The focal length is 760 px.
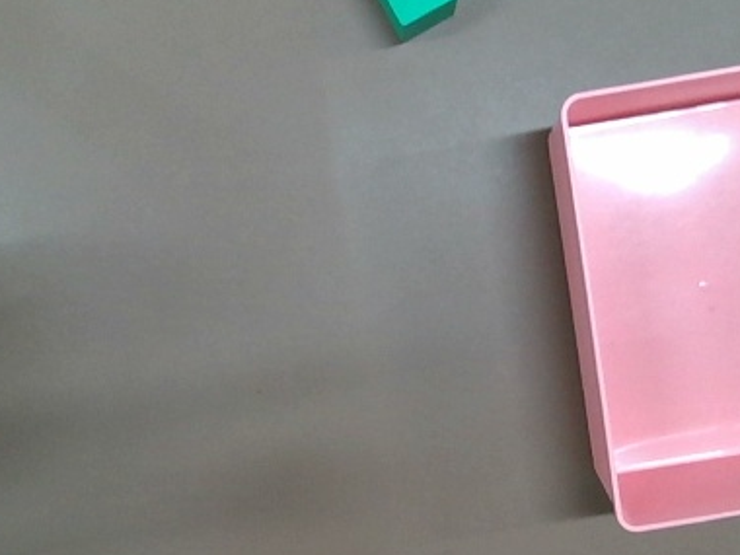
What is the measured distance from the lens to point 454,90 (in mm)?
631

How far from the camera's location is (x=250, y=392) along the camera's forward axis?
65.2 cm

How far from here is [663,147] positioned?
624mm

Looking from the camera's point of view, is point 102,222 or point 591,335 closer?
point 591,335

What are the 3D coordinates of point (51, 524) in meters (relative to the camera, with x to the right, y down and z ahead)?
(-0.287, 0.223, 0.667)

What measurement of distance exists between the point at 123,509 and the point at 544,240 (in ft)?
1.438

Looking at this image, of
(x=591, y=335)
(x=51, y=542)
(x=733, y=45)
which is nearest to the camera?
(x=591, y=335)

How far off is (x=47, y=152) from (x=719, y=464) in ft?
2.062

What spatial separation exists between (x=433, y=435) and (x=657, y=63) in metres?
0.361

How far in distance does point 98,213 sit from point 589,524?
50.4 cm

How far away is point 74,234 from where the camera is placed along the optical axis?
652 mm

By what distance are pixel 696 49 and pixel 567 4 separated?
0.365 feet

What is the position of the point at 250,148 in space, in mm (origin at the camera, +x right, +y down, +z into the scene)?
(-100, -106, 641)

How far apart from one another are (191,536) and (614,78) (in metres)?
0.535

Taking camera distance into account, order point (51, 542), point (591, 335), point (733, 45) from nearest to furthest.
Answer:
point (591, 335) < point (733, 45) < point (51, 542)

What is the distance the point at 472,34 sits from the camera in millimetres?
628

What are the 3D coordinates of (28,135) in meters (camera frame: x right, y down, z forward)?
(-0.289, -0.119, 0.649)

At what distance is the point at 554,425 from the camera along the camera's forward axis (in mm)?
642

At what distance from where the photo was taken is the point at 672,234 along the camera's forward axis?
627 millimetres

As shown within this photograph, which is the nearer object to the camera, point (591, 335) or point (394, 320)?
point (591, 335)

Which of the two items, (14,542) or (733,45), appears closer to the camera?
(733,45)

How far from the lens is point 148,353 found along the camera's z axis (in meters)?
0.654

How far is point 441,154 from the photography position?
2.083ft
